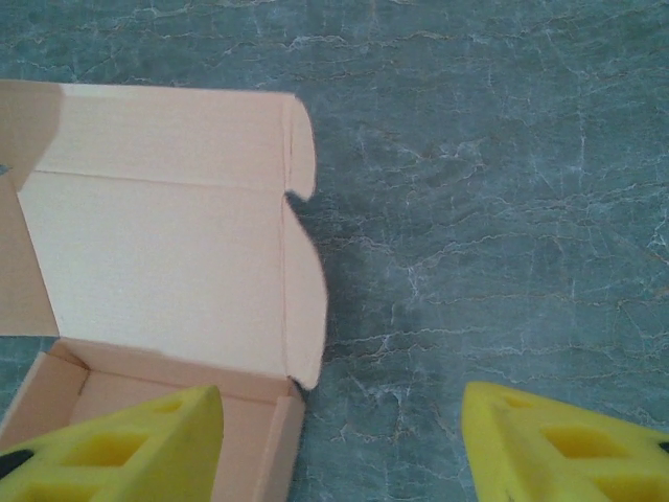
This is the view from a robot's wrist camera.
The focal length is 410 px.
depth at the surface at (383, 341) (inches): 9.7
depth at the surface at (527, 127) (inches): 10.2
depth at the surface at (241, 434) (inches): 9.6
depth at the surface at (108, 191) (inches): 7.4
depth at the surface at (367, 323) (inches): 9.8
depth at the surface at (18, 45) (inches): 12.8
